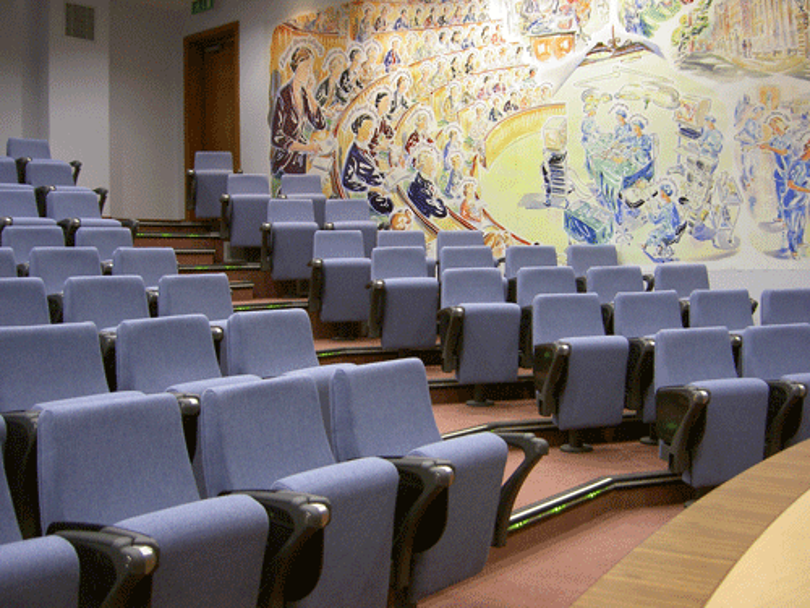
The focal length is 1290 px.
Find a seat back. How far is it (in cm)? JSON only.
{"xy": [110, 458], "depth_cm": 417.4}
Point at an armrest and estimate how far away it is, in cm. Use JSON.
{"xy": [418, 511], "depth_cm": 443.8}
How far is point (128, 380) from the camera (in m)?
5.382
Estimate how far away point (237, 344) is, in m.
5.568
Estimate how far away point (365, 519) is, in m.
4.323
